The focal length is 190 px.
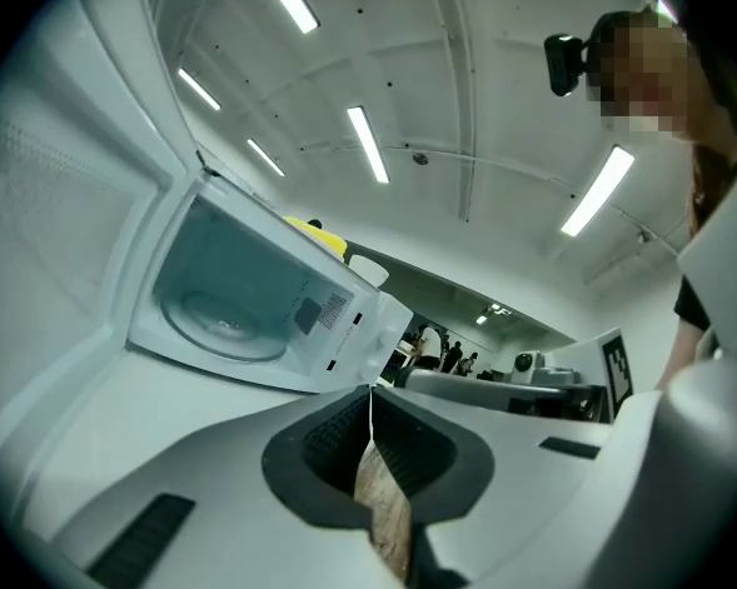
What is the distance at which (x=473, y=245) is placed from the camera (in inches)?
120.43

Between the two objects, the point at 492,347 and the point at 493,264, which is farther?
the point at 492,347

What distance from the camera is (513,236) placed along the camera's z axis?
2.80 meters

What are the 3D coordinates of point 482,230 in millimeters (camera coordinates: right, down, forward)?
(2076, -1161, 3024)

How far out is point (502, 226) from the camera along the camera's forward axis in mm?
2789

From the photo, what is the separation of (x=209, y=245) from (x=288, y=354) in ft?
1.02

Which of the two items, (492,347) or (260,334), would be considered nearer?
(260,334)

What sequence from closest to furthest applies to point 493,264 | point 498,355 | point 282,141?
point 493,264 → point 282,141 → point 498,355

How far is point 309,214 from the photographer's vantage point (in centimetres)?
440.1

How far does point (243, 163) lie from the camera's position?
383.0 centimetres

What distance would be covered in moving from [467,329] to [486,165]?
390.6cm

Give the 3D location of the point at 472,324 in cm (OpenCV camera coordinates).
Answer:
(276.1, 81.1, 461.6)

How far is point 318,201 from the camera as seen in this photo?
4.35m

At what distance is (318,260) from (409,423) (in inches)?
9.60

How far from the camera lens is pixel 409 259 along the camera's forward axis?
3.44 m

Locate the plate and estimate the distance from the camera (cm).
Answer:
(217, 322), 29.9 cm

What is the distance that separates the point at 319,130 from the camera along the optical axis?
9.487ft

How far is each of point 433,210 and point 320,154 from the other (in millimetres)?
2707
